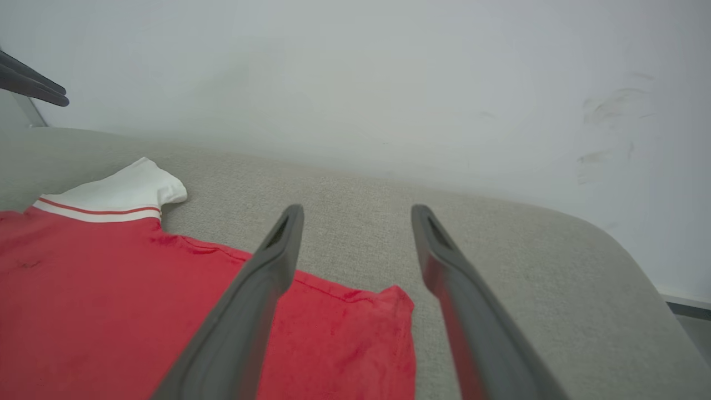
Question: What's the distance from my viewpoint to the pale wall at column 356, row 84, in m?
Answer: Roughly 0.490 m

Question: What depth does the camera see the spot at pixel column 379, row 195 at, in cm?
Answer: Roughly 36.4 cm

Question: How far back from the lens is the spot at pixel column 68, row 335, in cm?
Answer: Roughly 19.5 cm

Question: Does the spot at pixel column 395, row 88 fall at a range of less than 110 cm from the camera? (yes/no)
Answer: Yes

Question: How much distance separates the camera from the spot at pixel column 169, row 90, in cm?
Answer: Roughly 59.8 cm

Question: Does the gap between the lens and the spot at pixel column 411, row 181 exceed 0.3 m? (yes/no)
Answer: Yes

